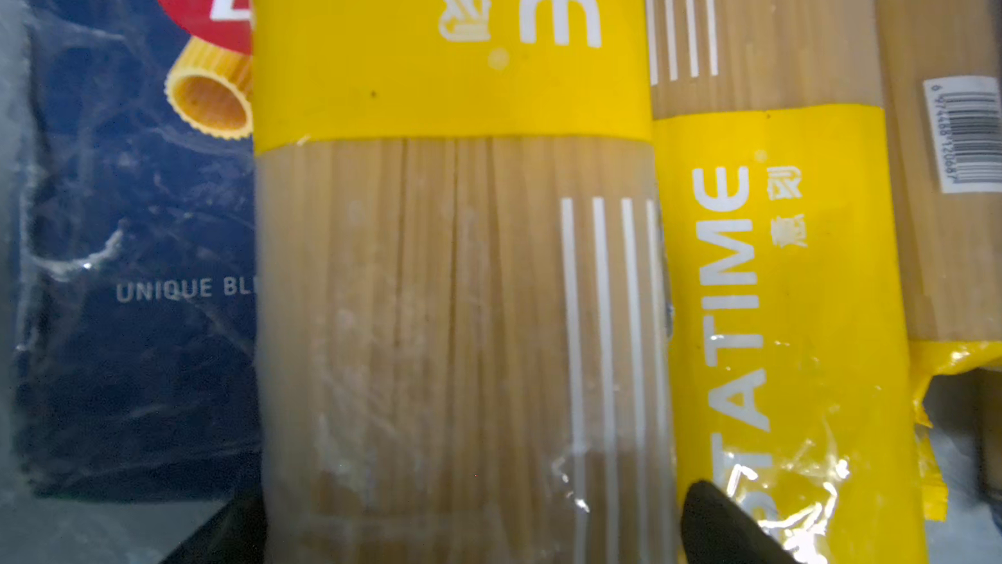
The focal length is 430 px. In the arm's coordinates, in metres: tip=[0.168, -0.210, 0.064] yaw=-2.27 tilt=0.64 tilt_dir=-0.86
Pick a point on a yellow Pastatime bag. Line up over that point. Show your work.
Yellow Pastatime bag: at (790, 354)
Where the gripper would land: (481, 510)
Offset right in the image ≈ 0.087 m
Offset up in the image ≈ 0.030 m
Image right, in the arm's axes = (cos(yaw), sin(yaw)) = (cos(-2.27), sin(-2.27)) = (-0.644, -0.765)
Image up, in the arm's axes = (-sin(yaw), cos(yaw)) = (0.765, -0.644)
Move = offset right × image right + offset up × image up = 0.087 × (-0.644, -0.765) + 0.030 × (0.765, -0.644) = (-0.033, -0.086) m
Goal = tip + move = (0.168, -0.210) + (-0.033, -0.086) = (0.135, -0.296) m
Distance to move = √((-0.033)² + (-0.086)²) = 0.092 m
Lined up before the move (within 0.02 m)? 0.092 ≥ 0.02, so no
